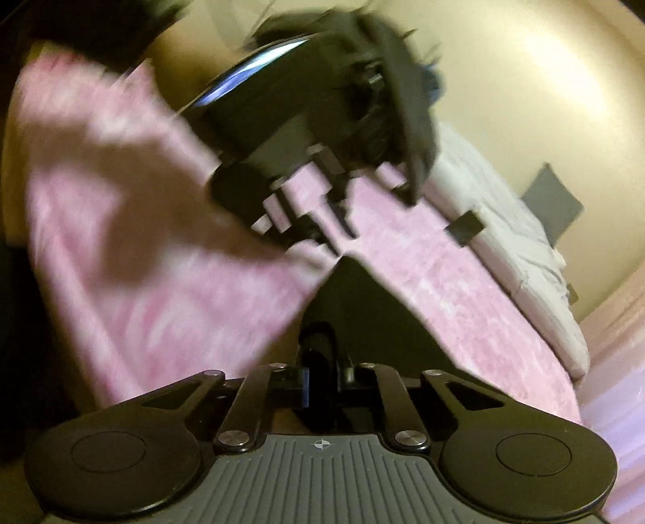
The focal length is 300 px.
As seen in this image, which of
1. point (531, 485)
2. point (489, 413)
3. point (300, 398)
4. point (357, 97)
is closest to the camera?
point (531, 485)

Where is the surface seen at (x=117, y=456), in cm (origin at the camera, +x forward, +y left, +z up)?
(4.3, 4.1, -3.6)

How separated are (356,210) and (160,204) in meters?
0.339

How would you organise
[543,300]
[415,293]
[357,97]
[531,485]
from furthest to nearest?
[543,300], [357,97], [415,293], [531,485]

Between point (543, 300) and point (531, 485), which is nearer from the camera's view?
point (531, 485)

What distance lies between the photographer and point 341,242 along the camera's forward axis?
38.3 centimetres

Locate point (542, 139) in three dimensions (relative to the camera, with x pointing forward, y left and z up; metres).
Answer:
(1.544, -1.607, 0.997)

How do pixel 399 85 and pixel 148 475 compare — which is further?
pixel 399 85

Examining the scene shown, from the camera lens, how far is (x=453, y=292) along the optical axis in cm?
53.6

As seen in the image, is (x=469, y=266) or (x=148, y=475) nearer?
(x=148, y=475)

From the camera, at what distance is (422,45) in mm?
1679

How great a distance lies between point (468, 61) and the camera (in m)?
1.585

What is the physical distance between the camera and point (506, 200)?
125.6 centimetres

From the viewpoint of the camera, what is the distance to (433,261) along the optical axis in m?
0.576

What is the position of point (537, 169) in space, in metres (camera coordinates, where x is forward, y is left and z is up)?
(1.649, -1.574, 0.788)

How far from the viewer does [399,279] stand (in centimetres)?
42.3

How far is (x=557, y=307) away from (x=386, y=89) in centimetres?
97.2

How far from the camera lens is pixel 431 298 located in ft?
1.498

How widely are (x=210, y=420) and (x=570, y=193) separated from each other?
2.442m

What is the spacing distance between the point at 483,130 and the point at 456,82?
1.335 ft

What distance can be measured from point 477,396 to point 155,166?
301 mm

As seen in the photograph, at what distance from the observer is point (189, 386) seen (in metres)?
0.078

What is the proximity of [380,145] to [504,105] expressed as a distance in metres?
1.765
